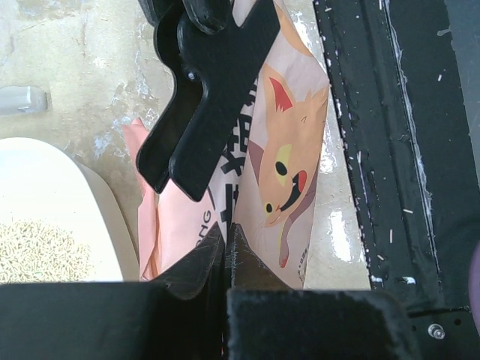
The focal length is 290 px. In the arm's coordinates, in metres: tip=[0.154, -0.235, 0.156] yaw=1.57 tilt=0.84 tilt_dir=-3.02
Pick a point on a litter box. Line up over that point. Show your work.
Litter box: pixel (47, 187)
Spot straight below the gripper: (254, 206)
Offset right in the image ~ -0.217 m
Offset up in the image ~ 0.018 m
Image right, in the arm's axes = (cos(yaw), sin(yaw)) = (cos(1.57), sin(1.57)) = (0.001, 1.000)
Image up, in the arm's axes = (-sin(yaw), cos(yaw)) = (-1.000, 0.001)
Move = offset right * image right + offset up * image up = -0.217 * (0.001, 1.000) + 0.018 * (-1.000, 0.001) = (-0.018, -0.217) m
New position = tip + move = (0.154, -0.235) + (-0.018, -0.217) = (0.136, -0.452) m
Distance to move = sqrt((-0.018)**2 + (-0.217)**2) = 0.218 m
Already lined up (within 0.02 m)? 0.218 >= 0.02, so no
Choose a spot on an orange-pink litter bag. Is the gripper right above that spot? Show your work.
Orange-pink litter bag: pixel (262, 187)
Spot straight below the gripper: (254, 206)
Offset right in the image ~ 0.016 m
Offset up in the image ~ 0.022 m
Image right, in the arm's axes = (cos(yaw), sin(yaw)) = (cos(1.57), sin(1.57)) = (0.001, 1.000)
Image up, in the arm's axes = (-sin(yaw), cos(yaw)) = (-1.000, 0.001)
Move = offset right * image right + offset up * image up = 0.016 * (0.001, 1.000) + 0.022 * (-1.000, 0.001) = (-0.022, 0.016) m
New position = tip + move = (0.154, -0.235) + (-0.022, 0.016) = (0.132, -0.219) m
Distance to move = sqrt((-0.022)**2 + 0.016**2) = 0.027 m
Lined up (within 0.02 m)? 0.027 >= 0.02, so no
